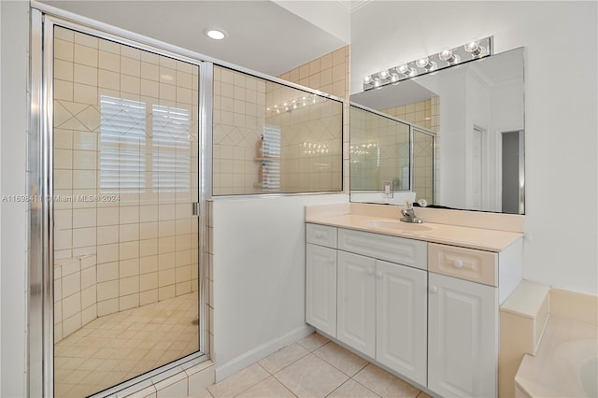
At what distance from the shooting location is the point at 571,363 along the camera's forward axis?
3.72ft

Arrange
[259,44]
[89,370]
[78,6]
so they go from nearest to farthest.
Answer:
[89,370] < [78,6] < [259,44]

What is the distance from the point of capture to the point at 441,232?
5.14 feet

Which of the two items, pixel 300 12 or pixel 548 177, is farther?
pixel 300 12

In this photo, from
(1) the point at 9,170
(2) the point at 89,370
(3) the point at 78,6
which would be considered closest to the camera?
(1) the point at 9,170

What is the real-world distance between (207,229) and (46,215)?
0.70 metres

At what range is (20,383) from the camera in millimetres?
1087

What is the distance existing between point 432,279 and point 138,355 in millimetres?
1617

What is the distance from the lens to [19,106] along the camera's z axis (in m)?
1.06

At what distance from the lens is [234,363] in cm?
166

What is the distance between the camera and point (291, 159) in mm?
2189

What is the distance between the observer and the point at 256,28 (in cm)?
213

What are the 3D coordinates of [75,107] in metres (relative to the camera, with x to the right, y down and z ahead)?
(-1.03, -0.42, 1.27)

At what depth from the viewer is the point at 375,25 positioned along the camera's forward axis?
221 centimetres

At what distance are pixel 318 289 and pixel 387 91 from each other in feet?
5.13

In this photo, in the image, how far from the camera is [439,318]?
1.33m

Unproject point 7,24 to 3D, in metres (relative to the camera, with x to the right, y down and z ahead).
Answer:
(-1.09, -0.65, 1.04)

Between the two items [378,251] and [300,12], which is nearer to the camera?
[378,251]

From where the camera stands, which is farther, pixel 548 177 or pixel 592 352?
pixel 548 177

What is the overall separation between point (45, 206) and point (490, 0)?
2539 millimetres

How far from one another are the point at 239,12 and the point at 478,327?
2.33 m

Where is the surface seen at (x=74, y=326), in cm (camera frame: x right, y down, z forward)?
(-112, 64, 138)

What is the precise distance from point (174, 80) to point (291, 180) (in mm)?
1007
